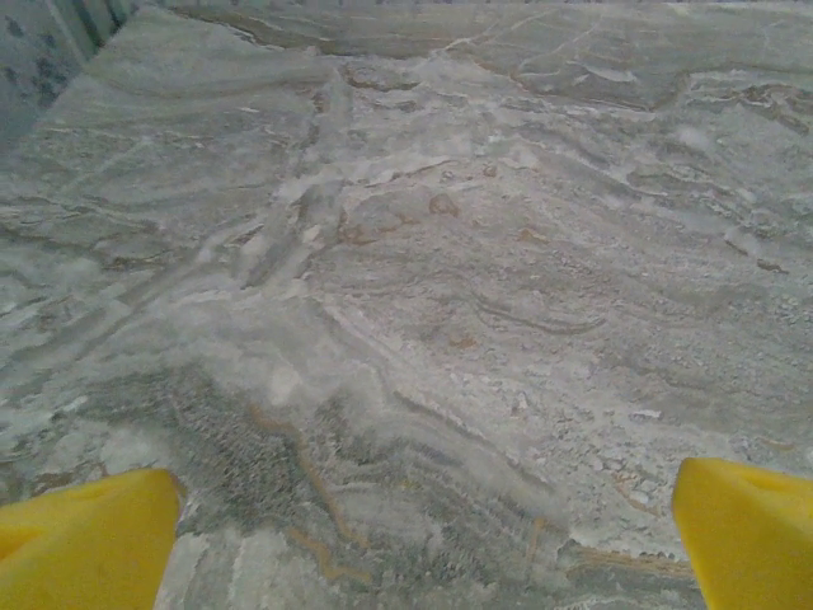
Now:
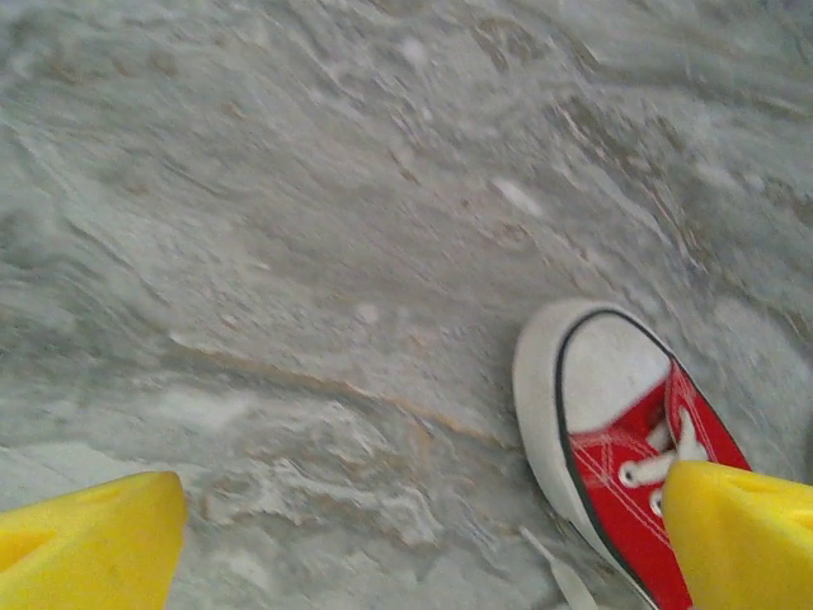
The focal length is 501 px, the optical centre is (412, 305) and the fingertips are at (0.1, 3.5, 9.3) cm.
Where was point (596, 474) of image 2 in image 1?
out of view
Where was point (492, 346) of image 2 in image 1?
out of view
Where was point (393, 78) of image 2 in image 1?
[686, 167]
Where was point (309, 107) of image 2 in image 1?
[611, 215]
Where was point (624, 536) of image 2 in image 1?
out of view
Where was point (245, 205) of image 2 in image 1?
[592, 338]
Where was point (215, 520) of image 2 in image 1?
out of view
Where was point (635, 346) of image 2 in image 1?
out of view
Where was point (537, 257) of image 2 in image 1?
out of view
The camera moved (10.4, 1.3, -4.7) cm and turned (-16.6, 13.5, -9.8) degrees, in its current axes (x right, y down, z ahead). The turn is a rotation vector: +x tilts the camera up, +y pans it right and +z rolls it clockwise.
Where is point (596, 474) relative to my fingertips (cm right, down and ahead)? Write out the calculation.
In image 1: out of view, so can't triangulate
Depth by eye ≈ 19.7 cm
Right of the camera = (x - centre x) · depth / focal length = (596 - 412) · 19.7 / 501 = 7.2 cm
Down from the camera = (y - centre y) · depth / focal length = (474 - 305) · 19.7 / 501 = 6.6 cm
From the fingertips = (right, down, depth) - fingertips = (7.2, 6.6, 19.7) - (0.1, 3.5, 9.3) = (7.1, 3.1, 10.4) cm
Would the fingertips close on that exact spot? no
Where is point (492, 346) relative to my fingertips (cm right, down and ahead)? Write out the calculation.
In image 1: out of view, so can't triangulate
Depth by eye ≈ 24.8 cm
Right of the camera = (x - centre x) · depth / focal length = (492 - 412) · 24.8 / 501 = 4.0 cm
Down from the camera = (y - centre y) · depth / focal length = (346 - 305) · 24.8 / 501 = 2.0 cm
From the fingertips = (right, down, depth) - fingertips = (4.0, 2.0, 24.8) - (0.1, 3.5, 9.3) = (3.9, -1.5, 15.5) cm
Would the fingertips close on that exact spot? no
